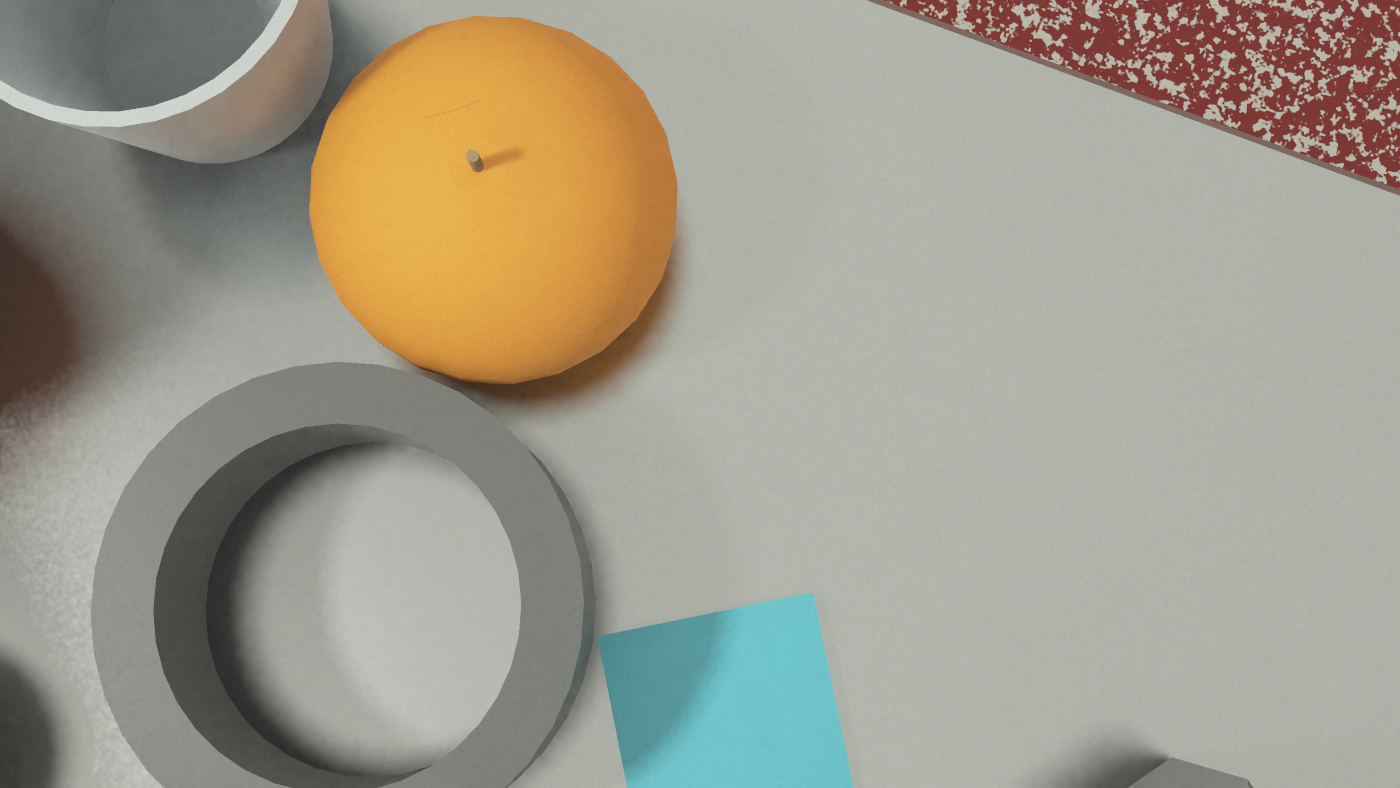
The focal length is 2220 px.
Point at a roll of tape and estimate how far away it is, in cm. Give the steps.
Position in the image: (197, 514)
Edge pixels: (94, 575), (592, 575)
Span in pixels = 592 - 94 = 498 px
Real span: about 10.3 cm
Depth = focal length * real span / span in pixels = 2220 * 10.3 / 498 = 45.9 cm
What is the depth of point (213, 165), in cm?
51.7
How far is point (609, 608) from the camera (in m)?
0.51
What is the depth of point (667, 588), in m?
0.51
